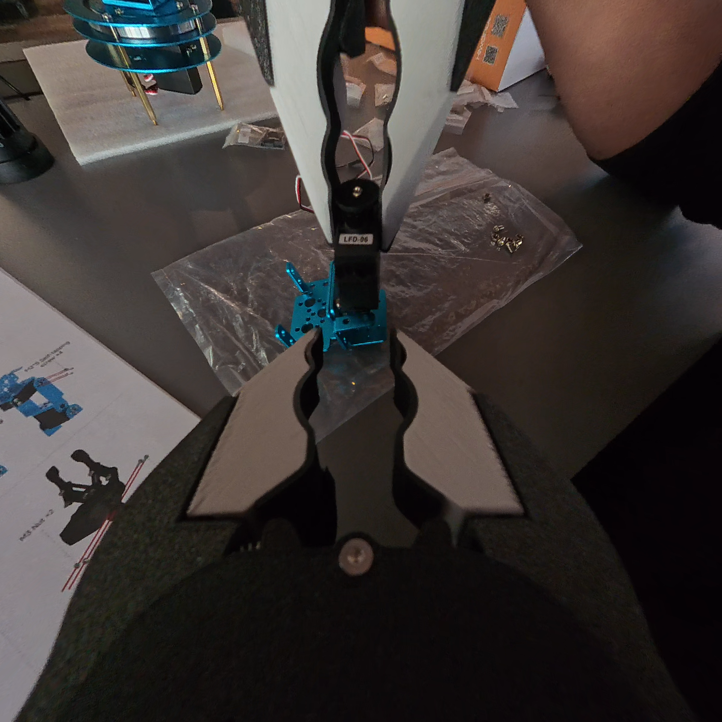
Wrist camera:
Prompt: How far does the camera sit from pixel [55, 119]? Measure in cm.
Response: That's 31.0 cm.

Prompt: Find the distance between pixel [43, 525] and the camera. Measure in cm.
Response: Roughly 14.1 cm from the viewpoint.

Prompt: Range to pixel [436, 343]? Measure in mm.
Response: The camera is 203 mm from pixel [436, 343].

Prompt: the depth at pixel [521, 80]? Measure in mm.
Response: It's roughly 419 mm from the lens.

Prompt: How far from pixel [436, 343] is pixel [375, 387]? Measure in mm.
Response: Straight line: 54 mm.

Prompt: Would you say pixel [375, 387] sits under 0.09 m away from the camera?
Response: nope

